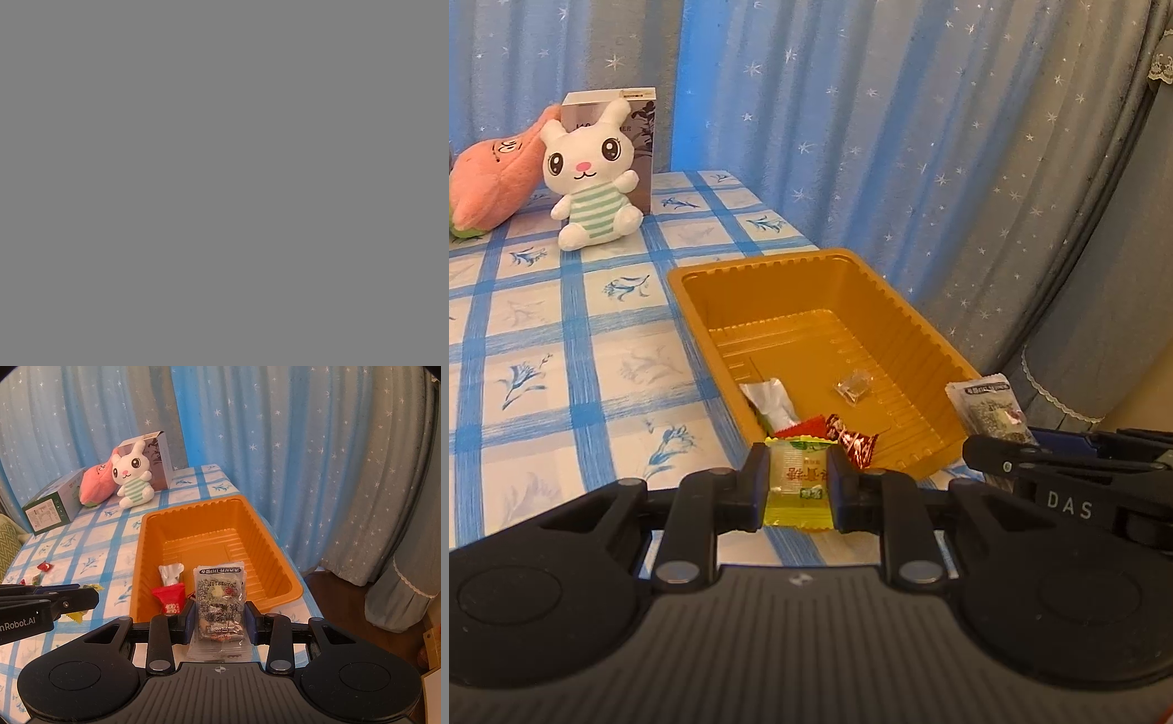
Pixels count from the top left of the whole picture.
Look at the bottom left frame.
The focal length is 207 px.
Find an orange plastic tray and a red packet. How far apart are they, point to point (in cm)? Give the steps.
Orange plastic tray: pixel (265, 537), depth ~ 31.5 cm
Red packet: pixel (169, 599), depth ~ 28.1 cm
Difference across the image ~ 16.6 cm
Depth difference = 31.5 - 28.1 = 3.4 cm
Straight-line distance = sqrt(difference across the image**2 + depth difference**2) = sqrt(16.6**2 + 3.4**2) = 16.9 cm
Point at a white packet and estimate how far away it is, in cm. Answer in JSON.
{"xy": [171, 574], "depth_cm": 33.1}
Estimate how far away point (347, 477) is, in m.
0.78
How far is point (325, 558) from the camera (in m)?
1.17
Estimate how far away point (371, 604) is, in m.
0.98
